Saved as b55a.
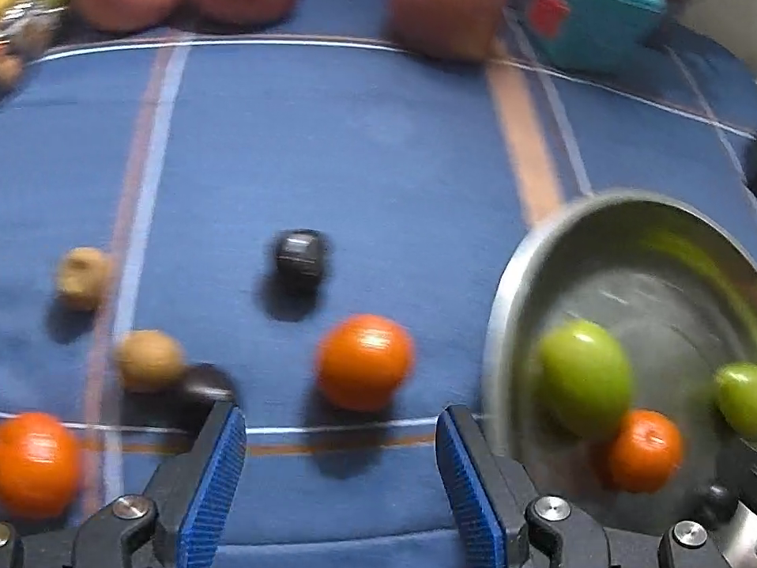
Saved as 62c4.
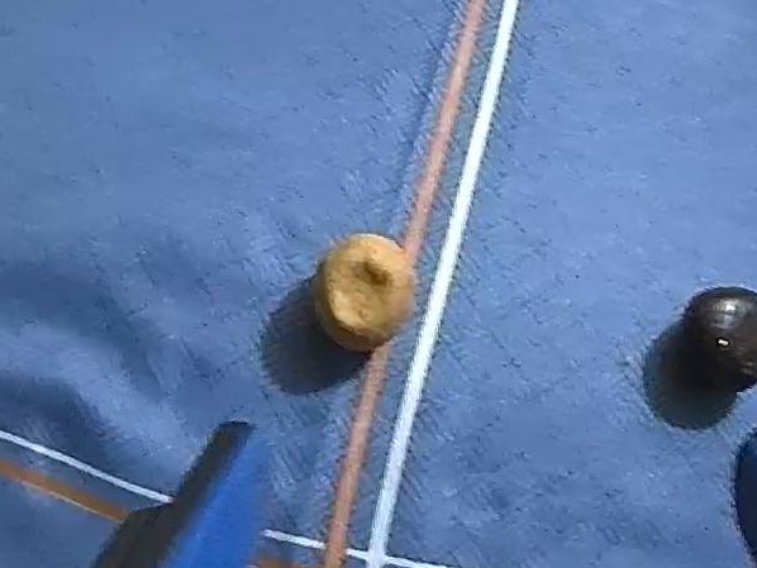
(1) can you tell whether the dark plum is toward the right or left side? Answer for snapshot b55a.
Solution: Left.
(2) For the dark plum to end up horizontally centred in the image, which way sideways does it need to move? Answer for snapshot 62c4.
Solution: Left.
